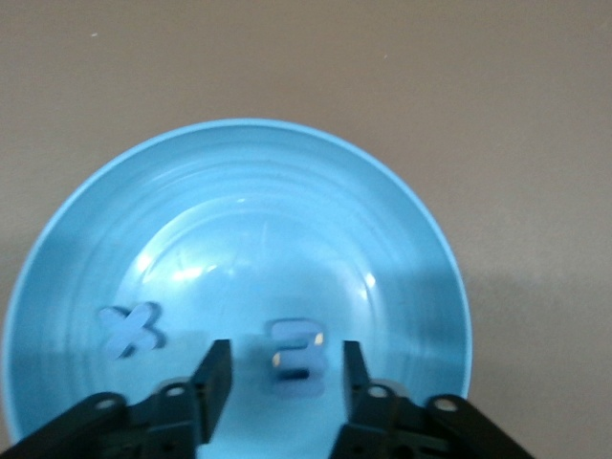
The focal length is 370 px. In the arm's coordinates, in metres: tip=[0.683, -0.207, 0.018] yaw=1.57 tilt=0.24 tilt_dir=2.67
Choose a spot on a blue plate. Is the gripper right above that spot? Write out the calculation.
Blue plate: at (240, 191)
Spot straight below the gripper: (284, 367)
Offset right in the picture ~ -0.021 m
Offset up in the picture ~ 0.085 m
Picture right, in the arm's axes = (cos(yaw), sin(yaw)) = (cos(1.57), sin(1.57)) = (0.001, 1.000)
Picture up, in the arm's axes = (-sin(yaw), cos(yaw)) = (-1.000, 0.001)
Move = offset right * picture right + offset up * picture up = -0.021 * (0.001, 1.000) + 0.085 * (-1.000, 0.001) = (-0.085, -0.021) m
New position = tip + move = (0.683, -0.207) + (-0.085, -0.021) = (0.598, -0.228) m
Length of the move = sqrt((-0.085)**2 + (-0.021)**2) = 0.088 m
Lined up (within 0.02 m)? 0.088 >= 0.02, so no
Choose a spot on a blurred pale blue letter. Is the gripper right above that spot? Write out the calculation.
Blurred pale blue letter: at (297, 357)
Spot straight below the gripper: (284, 367)
Offset right in the picture ~ 0.006 m
Offset up in the picture ~ 0.005 m
Picture right, in the arm's axes = (cos(yaw), sin(yaw)) = (cos(1.57), sin(1.57)) = (0.001, 1.000)
Picture up, in the arm's axes = (-sin(yaw), cos(yaw)) = (-1.000, 0.001)
Move = offset right * picture right + offset up * picture up = 0.006 * (0.001, 1.000) + 0.005 * (-1.000, 0.001) = (-0.005, 0.006) m
New position = tip + move = (0.683, -0.207) + (-0.005, 0.006) = (0.678, -0.201) m
Length of the move = sqrt((-0.005)**2 + 0.006**2) = 0.008 m
Lined up (within 0.02 m)? 0.008 < 0.02, so yes
